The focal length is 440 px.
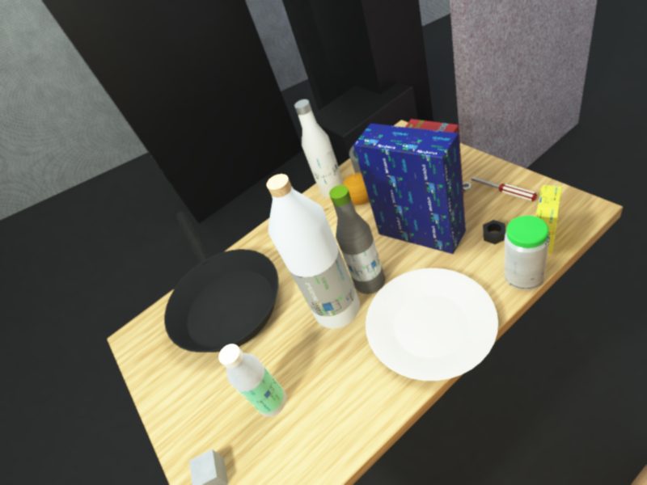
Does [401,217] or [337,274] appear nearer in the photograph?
[337,274]

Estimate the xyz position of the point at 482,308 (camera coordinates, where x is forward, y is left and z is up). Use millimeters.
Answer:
(710, -258, -107)

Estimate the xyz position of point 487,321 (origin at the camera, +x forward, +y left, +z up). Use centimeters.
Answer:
(69.1, -25.9, -12.5)

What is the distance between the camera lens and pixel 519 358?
1.501m

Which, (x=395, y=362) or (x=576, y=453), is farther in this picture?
(x=576, y=453)

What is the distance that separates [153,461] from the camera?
1633 mm

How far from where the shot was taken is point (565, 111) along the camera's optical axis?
2045 millimetres

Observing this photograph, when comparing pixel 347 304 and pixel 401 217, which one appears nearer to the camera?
pixel 347 304

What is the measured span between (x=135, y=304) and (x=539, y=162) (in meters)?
2.107

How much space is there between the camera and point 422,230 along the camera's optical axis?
0.812 metres

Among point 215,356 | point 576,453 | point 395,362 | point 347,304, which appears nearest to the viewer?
point 395,362

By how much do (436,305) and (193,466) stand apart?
0.456 meters

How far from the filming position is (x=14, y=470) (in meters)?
1.778

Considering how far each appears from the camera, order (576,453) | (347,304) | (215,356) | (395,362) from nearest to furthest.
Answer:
(395,362) → (347,304) → (215,356) → (576,453)

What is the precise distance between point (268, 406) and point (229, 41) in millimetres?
1944

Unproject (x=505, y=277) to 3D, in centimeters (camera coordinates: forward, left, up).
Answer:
(74.2, -30.8, -6.0)

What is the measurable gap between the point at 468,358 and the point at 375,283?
20.7 cm

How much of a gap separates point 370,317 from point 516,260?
0.252m

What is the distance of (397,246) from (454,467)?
86.7 cm

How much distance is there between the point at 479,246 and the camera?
0.810 m

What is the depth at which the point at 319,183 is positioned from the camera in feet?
3.298

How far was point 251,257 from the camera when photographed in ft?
3.010

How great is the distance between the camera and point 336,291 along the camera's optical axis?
0.712 metres
